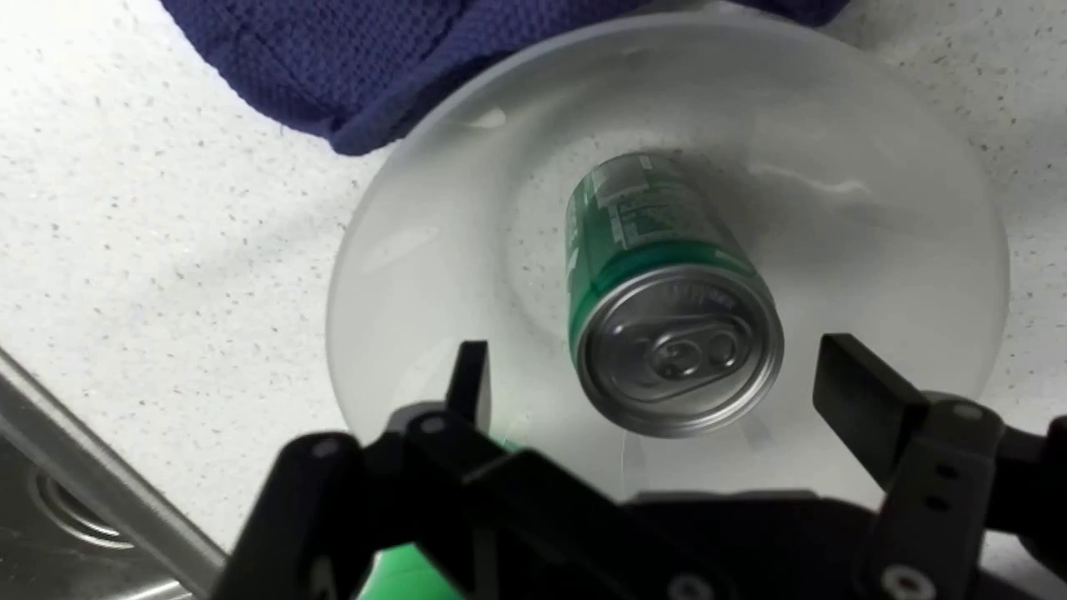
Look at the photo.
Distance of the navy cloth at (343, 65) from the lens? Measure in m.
approximately 0.223 m
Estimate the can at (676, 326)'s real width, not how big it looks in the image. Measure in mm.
approximately 50 mm
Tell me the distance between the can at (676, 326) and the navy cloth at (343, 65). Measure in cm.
approximately 15.5 cm
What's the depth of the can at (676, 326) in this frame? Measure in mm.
approximately 158 mm
